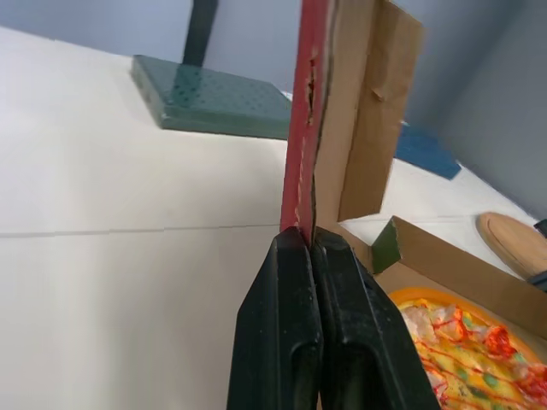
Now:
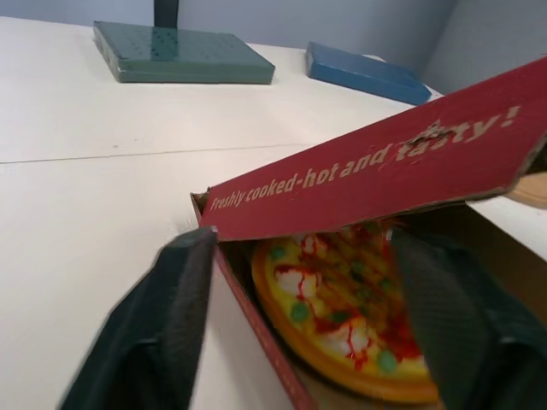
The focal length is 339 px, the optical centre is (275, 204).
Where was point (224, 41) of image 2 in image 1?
[264, 90]
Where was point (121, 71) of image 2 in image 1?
[166, 117]
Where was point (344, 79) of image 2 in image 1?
hidden
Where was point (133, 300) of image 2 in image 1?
on the gripper
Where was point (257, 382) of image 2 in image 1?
out of view
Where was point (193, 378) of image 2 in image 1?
on the gripper
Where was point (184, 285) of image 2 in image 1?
on the gripper
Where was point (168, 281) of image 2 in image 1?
on the gripper
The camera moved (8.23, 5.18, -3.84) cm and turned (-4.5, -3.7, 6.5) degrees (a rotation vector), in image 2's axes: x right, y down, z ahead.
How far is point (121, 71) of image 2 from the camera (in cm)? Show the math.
Match in image 1: (166, 117)
Lens distortion: small
With the camera's turn undone = (166, 117) rotated by (4.5, 3.7, -6.5) degrees = (177, 102)
Disparity in x = 177 - 121 = 56 px
Pixels from centre = 177 - 275 = -98 px
Depth = (focal length · move right - pixels from centre · move ahead) / disparity = (339 · 8.23 - (-98) · (-3.84)) / 56 = (2789.97 - 376.32) / 56 = 2413.65 / 56 = 43.1 cm
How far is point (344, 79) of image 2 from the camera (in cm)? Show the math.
Match in image 1: hidden, so can't triangulate
Depth ≈ 61.2 cm
